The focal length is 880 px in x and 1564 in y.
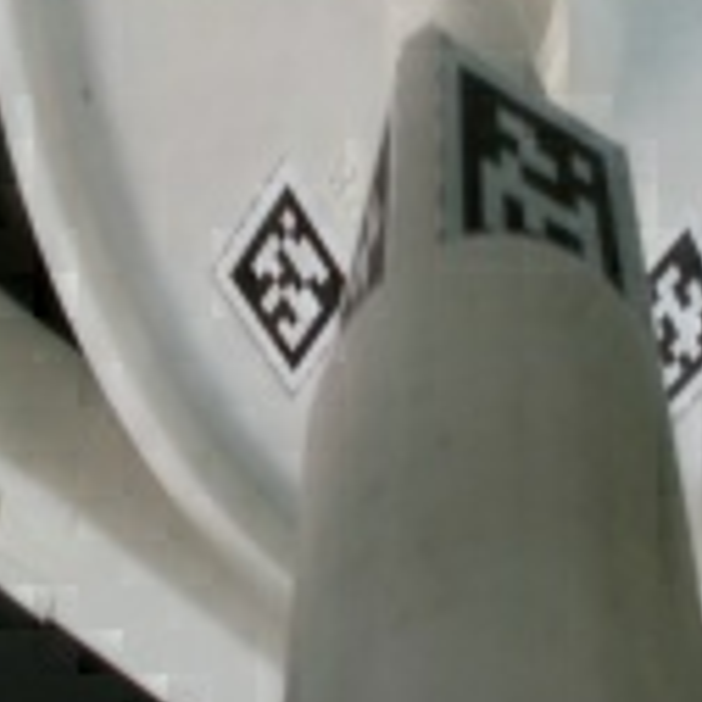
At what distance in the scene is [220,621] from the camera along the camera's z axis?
0.21 meters

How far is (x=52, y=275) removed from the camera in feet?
0.65

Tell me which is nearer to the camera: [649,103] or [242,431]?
[649,103]

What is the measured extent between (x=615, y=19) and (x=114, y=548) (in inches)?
4.97

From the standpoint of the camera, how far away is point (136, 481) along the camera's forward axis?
0.21 meters

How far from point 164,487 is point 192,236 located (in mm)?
35

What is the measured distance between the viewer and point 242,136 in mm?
196

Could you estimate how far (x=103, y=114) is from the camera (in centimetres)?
19.8

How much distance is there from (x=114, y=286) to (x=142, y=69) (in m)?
0.03

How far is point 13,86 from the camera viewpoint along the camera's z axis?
19.3cm

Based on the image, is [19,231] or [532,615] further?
[19,231]

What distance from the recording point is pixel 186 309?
0.21 metres

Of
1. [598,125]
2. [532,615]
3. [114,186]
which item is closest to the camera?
[532,615]

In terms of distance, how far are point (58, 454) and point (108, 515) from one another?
13 mm

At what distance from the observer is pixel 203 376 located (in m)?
0.21

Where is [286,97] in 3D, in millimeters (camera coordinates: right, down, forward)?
(-13, -30, 192)

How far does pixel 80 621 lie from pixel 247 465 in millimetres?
42

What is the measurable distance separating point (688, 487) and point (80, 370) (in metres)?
0.15

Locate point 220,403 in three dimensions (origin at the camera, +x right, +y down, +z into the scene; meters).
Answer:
(-0.031, 0.007, 0.215)

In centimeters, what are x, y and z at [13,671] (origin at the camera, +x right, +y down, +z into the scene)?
(-9.4, 5.1, 25.7)

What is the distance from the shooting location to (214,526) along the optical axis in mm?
212

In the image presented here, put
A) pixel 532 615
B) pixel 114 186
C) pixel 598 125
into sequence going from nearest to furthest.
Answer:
pixel 532 615
pixel 598 125
pixel 114 186

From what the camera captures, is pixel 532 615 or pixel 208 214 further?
pixel 208 214
